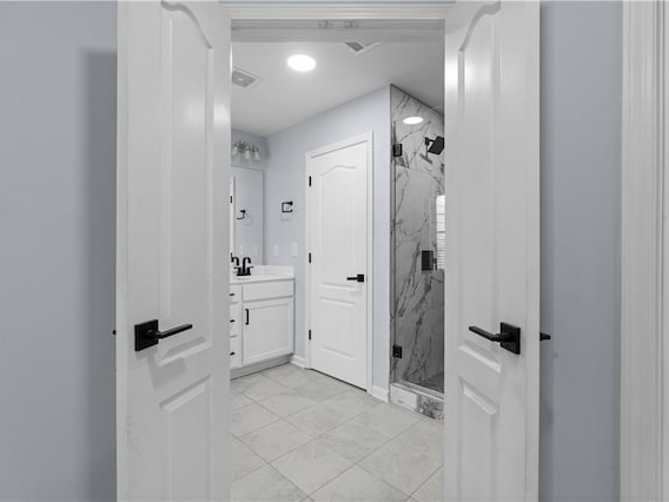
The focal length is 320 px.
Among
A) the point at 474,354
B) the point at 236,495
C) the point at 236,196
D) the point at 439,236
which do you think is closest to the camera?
the point at 474,354

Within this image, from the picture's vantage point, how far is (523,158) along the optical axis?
0.83m

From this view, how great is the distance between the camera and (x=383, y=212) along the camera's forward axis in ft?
8.52

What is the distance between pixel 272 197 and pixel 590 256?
3.12 m

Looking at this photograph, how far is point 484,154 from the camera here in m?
0.98

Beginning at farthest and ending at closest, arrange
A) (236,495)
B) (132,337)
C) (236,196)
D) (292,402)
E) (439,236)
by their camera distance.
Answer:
(236,196)
(439,236)
(292,402)
(236,495)
(132,337)

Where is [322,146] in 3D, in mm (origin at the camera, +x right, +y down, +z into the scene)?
(-117, -1001, 3054)

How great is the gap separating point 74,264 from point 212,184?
486 mm

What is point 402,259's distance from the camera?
268 centimetres

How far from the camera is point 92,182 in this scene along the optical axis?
101 centimetres

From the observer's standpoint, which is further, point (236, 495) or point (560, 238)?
point (236, 495)

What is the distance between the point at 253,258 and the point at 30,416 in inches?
107

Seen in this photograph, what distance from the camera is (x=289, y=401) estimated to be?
2.51m

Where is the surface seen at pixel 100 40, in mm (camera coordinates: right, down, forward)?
(-741, -668, 1014)

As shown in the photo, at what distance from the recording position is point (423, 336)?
9.46ft

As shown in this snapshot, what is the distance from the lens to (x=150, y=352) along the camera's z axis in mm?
865

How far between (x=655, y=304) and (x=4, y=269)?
5.71 feet

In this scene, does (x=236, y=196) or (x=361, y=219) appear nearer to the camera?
(x=361, y=219)

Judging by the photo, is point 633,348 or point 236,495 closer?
point 633,348

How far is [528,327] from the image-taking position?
31.8 inches

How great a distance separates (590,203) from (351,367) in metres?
2.30

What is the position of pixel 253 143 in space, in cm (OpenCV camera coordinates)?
(-91, -121, 359)

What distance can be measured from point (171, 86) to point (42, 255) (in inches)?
25.0
